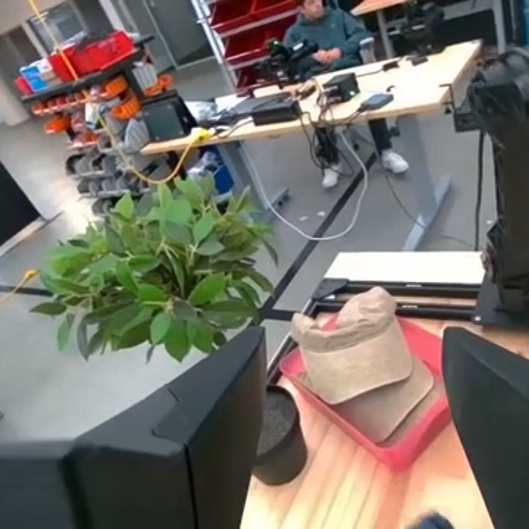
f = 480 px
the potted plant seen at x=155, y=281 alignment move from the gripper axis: Left: 0.167 metres; down: 0.114 metres
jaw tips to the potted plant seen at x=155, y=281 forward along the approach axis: 0.335 metres
